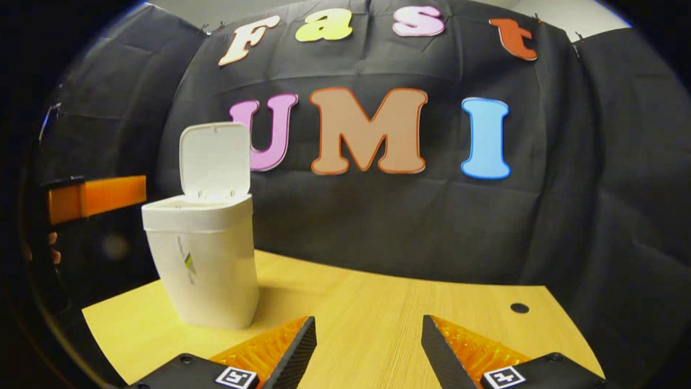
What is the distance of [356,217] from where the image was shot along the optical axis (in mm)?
728

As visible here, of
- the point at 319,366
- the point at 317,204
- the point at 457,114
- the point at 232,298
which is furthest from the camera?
the point at 317,204

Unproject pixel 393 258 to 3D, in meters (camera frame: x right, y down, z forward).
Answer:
(0.146, 0.217, 0.699)

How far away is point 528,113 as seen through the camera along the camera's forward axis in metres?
0.549

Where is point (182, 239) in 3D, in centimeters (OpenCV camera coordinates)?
(-25.0, 6.4, 29.9)

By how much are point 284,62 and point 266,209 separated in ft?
2.112

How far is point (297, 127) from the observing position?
2.535 feet

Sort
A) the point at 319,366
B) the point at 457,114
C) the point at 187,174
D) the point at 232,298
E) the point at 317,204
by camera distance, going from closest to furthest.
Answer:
1. the point at 319,366
2. the point at 232,298
3. the point at 187,174
4. the point at 457,114
5. the point at 317,204

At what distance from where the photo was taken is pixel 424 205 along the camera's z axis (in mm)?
663

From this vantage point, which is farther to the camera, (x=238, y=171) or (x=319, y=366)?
(x=238, y=171)

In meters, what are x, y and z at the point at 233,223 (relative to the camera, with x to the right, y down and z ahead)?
(-0.174, 0.044, 0.345)

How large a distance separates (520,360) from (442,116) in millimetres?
700

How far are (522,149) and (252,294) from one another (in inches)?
31.99

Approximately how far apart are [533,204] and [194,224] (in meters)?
0.818

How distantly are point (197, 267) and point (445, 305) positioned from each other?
1.669 feet

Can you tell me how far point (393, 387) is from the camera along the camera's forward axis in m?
0.222

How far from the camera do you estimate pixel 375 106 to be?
2.270ft

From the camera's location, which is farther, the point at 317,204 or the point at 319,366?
the point at 317,204

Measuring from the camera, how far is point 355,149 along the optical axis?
71.6 centimetres

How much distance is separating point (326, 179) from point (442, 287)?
490mm

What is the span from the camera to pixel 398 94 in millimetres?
667

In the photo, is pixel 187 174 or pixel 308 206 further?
pixel 308 206

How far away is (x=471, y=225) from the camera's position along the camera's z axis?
622 mm
